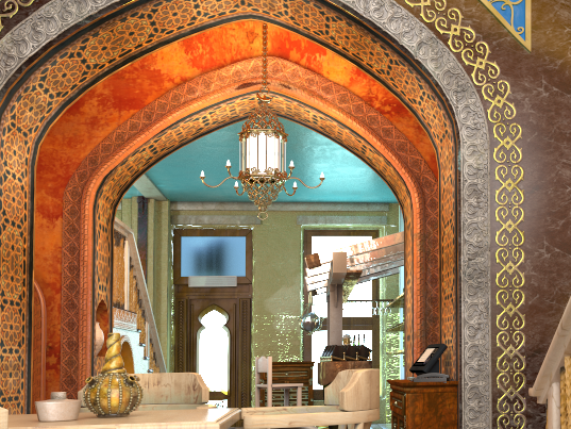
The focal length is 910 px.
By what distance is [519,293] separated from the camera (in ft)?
23.6

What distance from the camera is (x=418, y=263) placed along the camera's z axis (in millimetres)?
10383

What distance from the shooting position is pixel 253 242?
18466 millimetres

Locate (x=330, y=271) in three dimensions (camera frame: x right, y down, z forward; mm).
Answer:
(634, 809, 12897)

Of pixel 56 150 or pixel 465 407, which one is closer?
pixel 465 407

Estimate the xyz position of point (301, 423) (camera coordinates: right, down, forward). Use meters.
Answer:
(0.07, 0.80, 3.48)

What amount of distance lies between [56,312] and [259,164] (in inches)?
113

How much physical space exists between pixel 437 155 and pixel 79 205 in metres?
4.26

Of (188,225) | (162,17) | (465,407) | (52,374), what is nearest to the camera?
(465,407)

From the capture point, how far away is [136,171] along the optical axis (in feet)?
38.1

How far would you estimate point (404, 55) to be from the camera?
7600 millimetres

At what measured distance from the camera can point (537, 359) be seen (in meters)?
7.11

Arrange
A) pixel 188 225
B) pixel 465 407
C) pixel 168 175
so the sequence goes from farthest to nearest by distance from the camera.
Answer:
pixel 188 225, pixel 168 175, pixel 465 407

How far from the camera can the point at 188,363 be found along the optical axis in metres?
18.3

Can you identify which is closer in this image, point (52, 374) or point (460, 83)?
point (460, 83)

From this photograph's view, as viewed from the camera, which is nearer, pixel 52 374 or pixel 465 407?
pixel 465 407

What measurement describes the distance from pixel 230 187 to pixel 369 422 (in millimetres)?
13495

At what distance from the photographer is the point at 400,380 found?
803cm

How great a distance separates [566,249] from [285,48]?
4.64 meters

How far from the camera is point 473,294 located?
23.3 ft

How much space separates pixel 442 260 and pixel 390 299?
27.6ft

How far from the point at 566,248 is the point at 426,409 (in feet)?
5.73

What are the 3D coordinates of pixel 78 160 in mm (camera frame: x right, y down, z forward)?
(-2244, -563, 10762)
